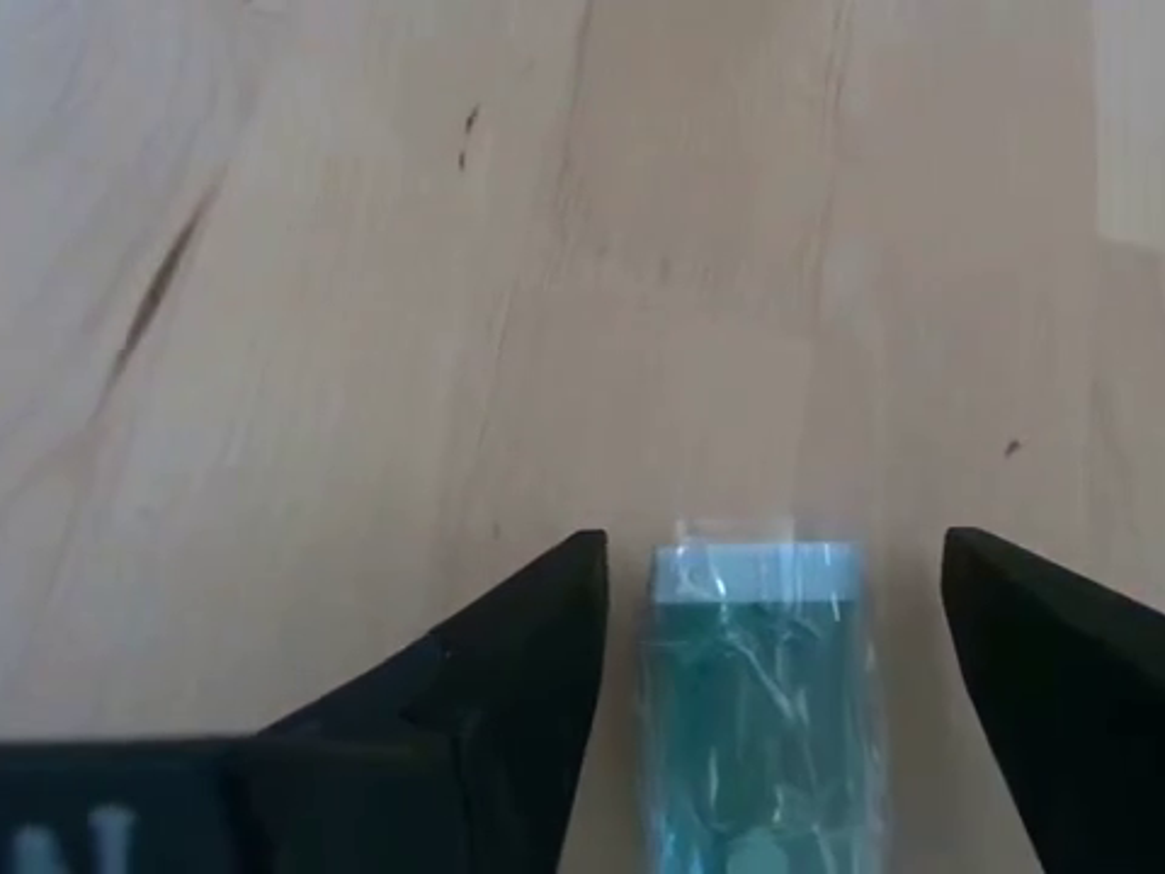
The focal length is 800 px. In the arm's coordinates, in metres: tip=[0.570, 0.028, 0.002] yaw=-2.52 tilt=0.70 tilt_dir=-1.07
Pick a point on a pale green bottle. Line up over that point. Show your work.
Pale green bottle: pixel (758, 693)
Spot straight below the gripper: (778, 574)
Gap right in the picture ~ -0.002 m
Gap up in the picture ~ -0.015 m
Picture right, in the arm's axes = (cos(yaw), sin(yaw)) = (cos(-2.52), sin(-2.52)) = (-0.813, -0.582)
Picture up, in the arm's axes = (-sin(yaw), cos(yaw)) = (0.582, -0.813)
Move = gap right * picture right + gap up * picture up = -0.002 * (-0.813, -0.582) + (-0.015) * (0.582, -0.813) = (-0.007, 0.013) m
New position = tip + move = (0.570, 0.028) + (-0.007, 0.013) = (0.563, 0.041) m
Length of the move = sqrt((-0.007)**2 + 0.013**2) = 0.015 m
Lined up before the move (within 0.02 m)? 0.015 < 0.02, so yes
